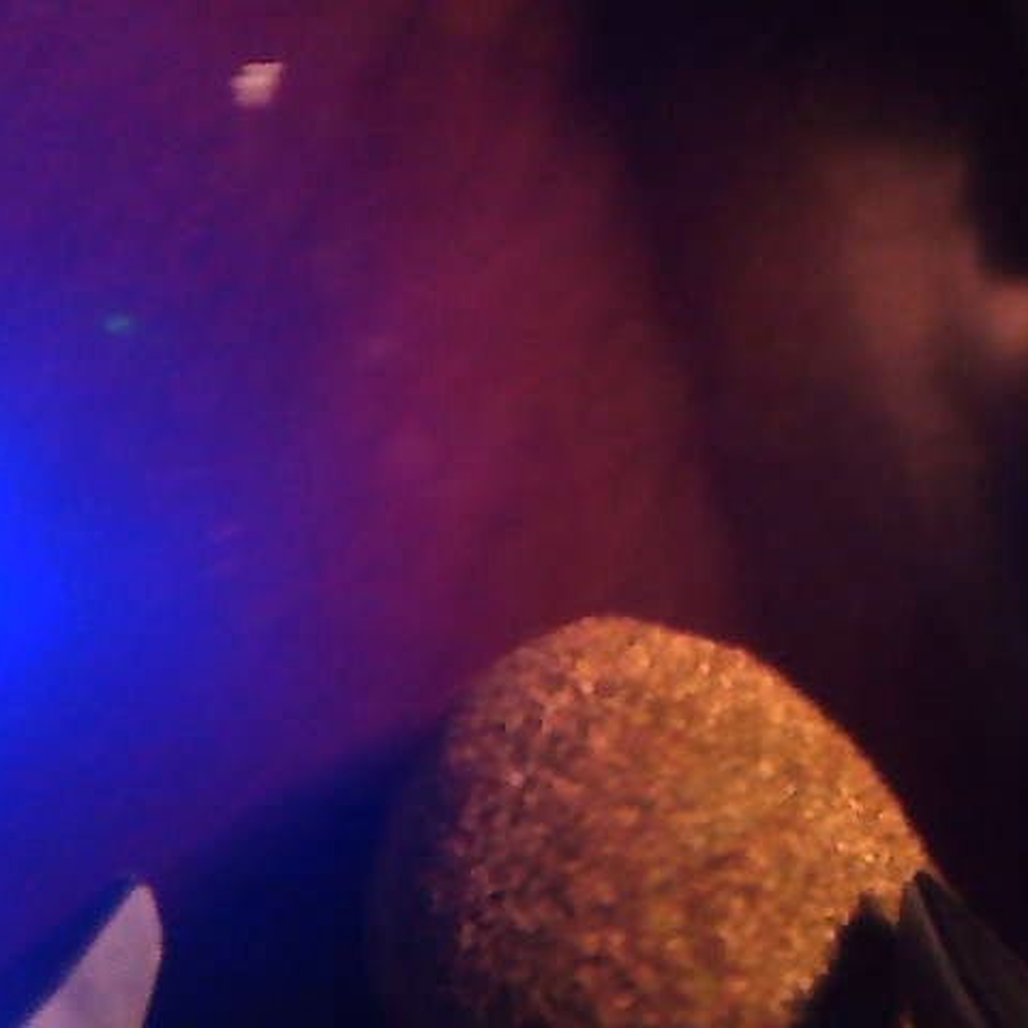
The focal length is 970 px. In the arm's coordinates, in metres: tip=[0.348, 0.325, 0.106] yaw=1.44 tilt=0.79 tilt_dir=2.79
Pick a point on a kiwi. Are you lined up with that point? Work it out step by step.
Kiwi: at (652, 836)
Going straight down, the gripper lands at: (524, 882)
Error right in the picture: about 0.012 m
Error up in the picture: about 0.005 m
Picture right, in the arm's axes = (cos(yaw), sin(yaw)) = (cos(1.44), sin(1.44)) = (0.130, 0.991)
Picture up, in the arm's axes = (-sin(yaw), cos(yaw)) = (-0.991, 0.130)
Move = error right * picture right + error up * picture up = 0.012 * (0.130, 0.991) + 0.005 * (-0.991, 0.130) = (-0.003, 0.013) m
Target = tip + move = (0.348, 0.325) + (-0.003, 0.013) = (0.345, 0.338) m
Length of the move = sqrt((-0.003)^2 + 0.013^2) = 0.013 m
Lined up (within 0.02 m)? 0.013 < 0.02, so yes
